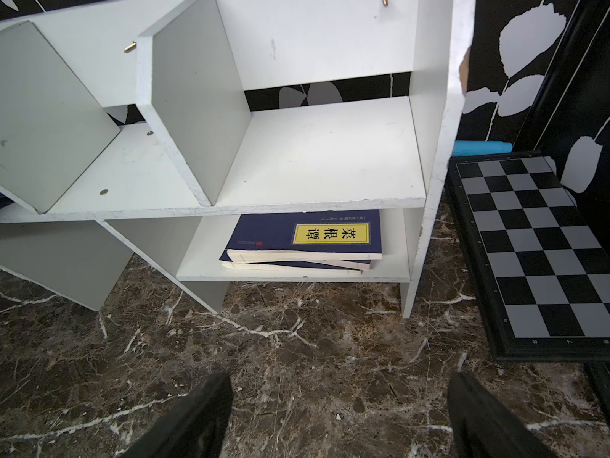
Q: lateral offset of the checkered board near (561, 309) from the end effector's fingertips.
Right 11.6 inches.
Q: lateral offset of the bookshelf near (213, 163) from the end effector's fingertips.
Left 4.4 inches.
Need depth of the checkered board near (561, 309) from the camera.
13.2 inches.
Question for the scene: gripper goes 4.8 inches ahead in its facing direction — is the bookshelf near (213, 163) still beyond it? Answer yes or no.
Yes.
